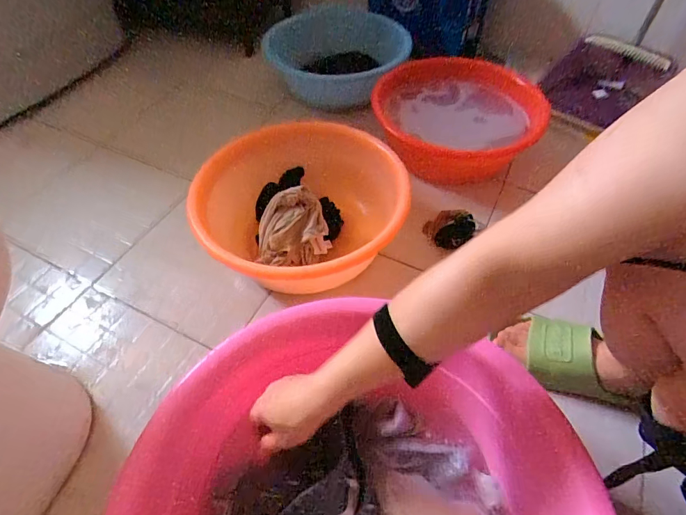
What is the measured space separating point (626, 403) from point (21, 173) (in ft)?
4.430

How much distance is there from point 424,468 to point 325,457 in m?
0.124

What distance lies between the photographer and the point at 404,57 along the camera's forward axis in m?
0.916

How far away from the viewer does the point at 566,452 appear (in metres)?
0.405

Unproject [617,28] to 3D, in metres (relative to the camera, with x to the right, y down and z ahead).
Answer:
(0.737, -0.616, 1.066)

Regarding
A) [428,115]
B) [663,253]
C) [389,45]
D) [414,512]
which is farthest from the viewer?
[428,115]

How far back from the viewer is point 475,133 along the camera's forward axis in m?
1.012

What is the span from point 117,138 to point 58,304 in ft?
1.486

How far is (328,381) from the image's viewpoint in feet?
1.312

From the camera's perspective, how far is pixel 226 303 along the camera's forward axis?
714 millimetres

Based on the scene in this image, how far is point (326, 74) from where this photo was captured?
35.18 inches

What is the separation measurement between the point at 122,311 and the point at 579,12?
1.300 m

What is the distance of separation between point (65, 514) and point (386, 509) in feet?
1.334

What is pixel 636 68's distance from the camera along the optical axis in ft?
3.402

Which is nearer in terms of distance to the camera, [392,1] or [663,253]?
[663,253]

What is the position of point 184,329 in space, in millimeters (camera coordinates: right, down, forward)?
(-269, 122, 675)

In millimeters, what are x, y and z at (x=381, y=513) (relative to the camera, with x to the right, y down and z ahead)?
(45, 299, 463)

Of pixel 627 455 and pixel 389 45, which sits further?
pixel 389 45

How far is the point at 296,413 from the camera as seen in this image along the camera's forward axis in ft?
1.357

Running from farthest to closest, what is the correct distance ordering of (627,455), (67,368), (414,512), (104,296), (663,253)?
1. (104,296)
2. (67,368)
3. (627,455)
4. (414,512)
5. (663,253)

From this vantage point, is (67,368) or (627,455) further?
(67,368)

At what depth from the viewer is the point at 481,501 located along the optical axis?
0.473m

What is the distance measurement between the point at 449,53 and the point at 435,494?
42.87 inches
